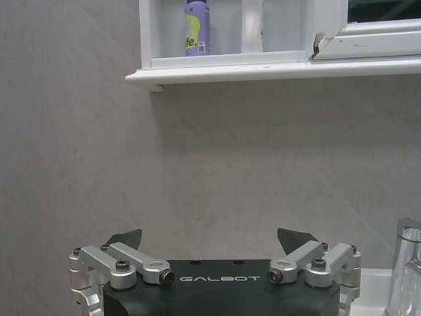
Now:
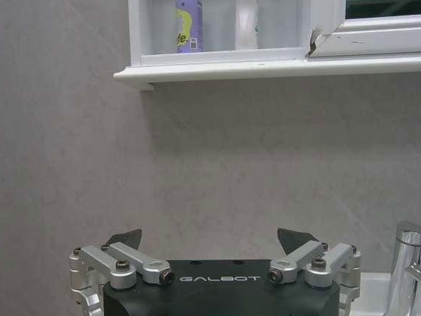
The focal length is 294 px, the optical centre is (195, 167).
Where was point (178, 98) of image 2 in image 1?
[186, 99]
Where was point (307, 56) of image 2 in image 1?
[311, 59]
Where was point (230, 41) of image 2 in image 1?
[237, 44]
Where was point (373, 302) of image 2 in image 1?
[374, 297]
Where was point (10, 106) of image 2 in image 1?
[25, 107]
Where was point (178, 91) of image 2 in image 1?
[186, 92]
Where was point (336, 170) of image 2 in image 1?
[339, 169]
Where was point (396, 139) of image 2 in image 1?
[397, 139]
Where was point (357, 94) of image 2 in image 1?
[359, 95]
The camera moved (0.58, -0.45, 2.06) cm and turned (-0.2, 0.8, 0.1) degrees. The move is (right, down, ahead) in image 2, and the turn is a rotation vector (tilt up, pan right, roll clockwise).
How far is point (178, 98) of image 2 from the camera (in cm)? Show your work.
In image 1: (186, 99)
Lens distortion: small
Without the rotation = (186, 99) rotated by (0.2, -0.8, -0.1) degrees = (182, 98)
Parallax in x = 182 - 178 = 4 px, too small to triangulate
Depth ~ 56.3 cm
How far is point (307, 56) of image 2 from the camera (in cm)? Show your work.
In image 1: (311, 59)
Lens distortion: small
Without the rotation = (311, 59) rotated by (0.2, -0.8, -0.1) degrees = (306, 58)
Parallax in y = 58 - 56 = 2 px, too small to triangulate
Depth ~ 42.8 cm
